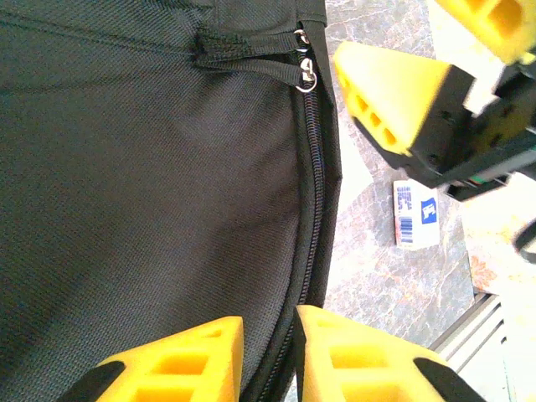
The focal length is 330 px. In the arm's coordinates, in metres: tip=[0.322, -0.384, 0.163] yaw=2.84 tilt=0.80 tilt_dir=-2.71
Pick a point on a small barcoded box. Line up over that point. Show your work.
Small barcoded box: at (415, 201)
Going straight down, the gripper lands at: (130, 267)
Gap right in the picture ≈ 0.286 m
Gap up in the picture ≈ 0.046 m
Picture right, in the arm's axes = (cos(yaw), sin(yaw)) = (cos(2.84), sin(2.84)) = (-0.955, 0.297)
Picture up, in the arm's axes = (-sin(yaw), cos(yaw)) = (-0.297, -0.955)
Move = gap right × picture right + gap up × picture up = 0.286 × (-0.955, 0.297) + 0.046 × (-0.297, -0.955) = (-0.287, 0.041) m
Goal = tip + move = (0.322, -0.384) + (-0.287, 0.041) = (0.035, -0.343) m
Length of the move = √((-0.287)² + 0.041²) = 0.290 m
Lined up to begin with (within 0.02 m)? 0.290 ≥ 0.02, so no
